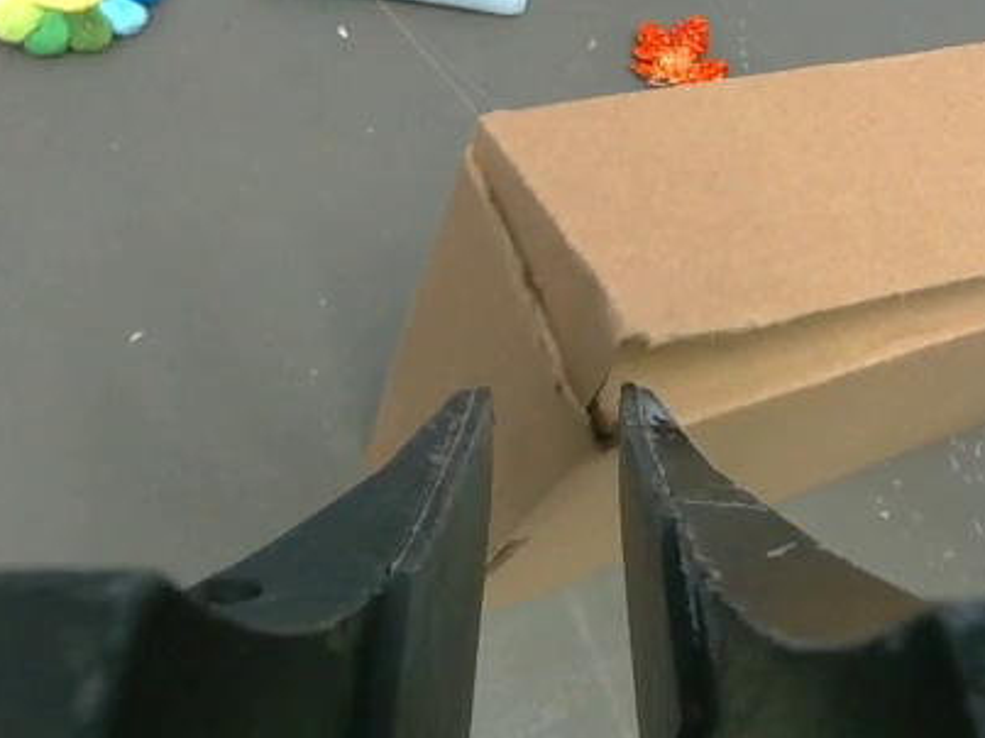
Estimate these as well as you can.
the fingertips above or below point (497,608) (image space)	Above.
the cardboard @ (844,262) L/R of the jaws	Right.
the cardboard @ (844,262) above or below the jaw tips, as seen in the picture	Above.
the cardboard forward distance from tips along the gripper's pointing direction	3.1 cm.
